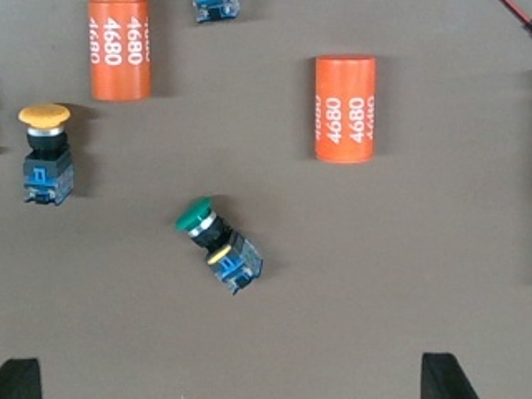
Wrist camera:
the orange cylinder @ x=343, y=77 left or right of hand:
right
camera range to the orange cylinder @ x=343, y=77:
48.5 cm
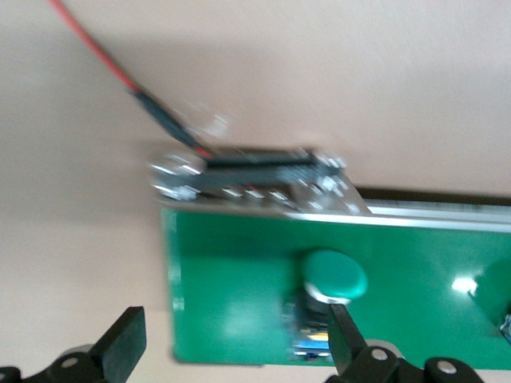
the green-capped button left or right of hand:
right
camera range to the green-capped button:
19.8 cm
